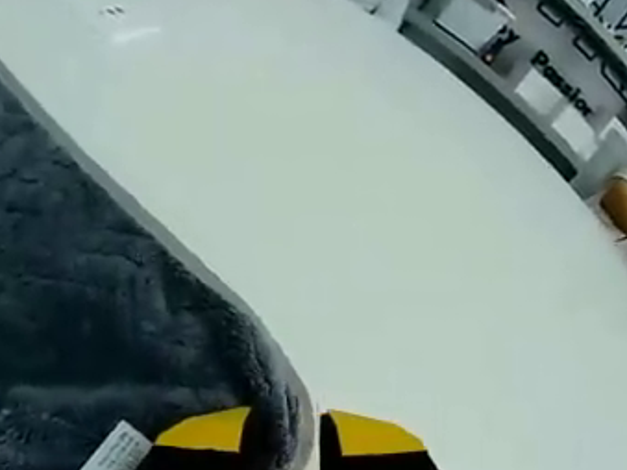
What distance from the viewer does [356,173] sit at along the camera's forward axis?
10.45 inches

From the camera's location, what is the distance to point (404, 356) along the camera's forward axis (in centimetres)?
18.7

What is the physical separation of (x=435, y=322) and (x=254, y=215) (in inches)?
4.65

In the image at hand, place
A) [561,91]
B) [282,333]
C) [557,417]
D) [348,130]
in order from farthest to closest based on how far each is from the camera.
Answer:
[561,91]
[348,130]
[557,417]
[282,333]

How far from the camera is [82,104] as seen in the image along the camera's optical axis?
0.180 meters

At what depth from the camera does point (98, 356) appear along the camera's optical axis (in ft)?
0.359

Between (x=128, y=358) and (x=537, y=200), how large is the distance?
51.3cm

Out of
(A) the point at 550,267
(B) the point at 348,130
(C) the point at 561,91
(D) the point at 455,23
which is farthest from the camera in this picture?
(C) the point at 561,91

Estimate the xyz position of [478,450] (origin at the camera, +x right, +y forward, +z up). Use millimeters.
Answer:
(88, 170, -113)

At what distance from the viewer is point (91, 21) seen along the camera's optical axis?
0.234 metres

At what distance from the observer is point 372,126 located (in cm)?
32.8

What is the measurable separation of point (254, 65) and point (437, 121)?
0.237m

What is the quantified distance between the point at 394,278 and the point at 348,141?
0.395 feet

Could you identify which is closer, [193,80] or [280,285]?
[280,285]

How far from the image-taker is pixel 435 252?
255mm

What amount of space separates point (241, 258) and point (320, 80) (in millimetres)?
227

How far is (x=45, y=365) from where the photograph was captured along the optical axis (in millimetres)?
96

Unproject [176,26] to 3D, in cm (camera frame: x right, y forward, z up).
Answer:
(-11.5, 28.3, 17.8)

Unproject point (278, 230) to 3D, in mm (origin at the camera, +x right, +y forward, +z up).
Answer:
(-18, 197, 2)

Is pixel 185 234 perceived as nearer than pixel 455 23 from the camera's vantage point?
Yes

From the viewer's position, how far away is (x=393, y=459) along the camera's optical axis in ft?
0.253

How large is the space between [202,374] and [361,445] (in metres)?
0.065
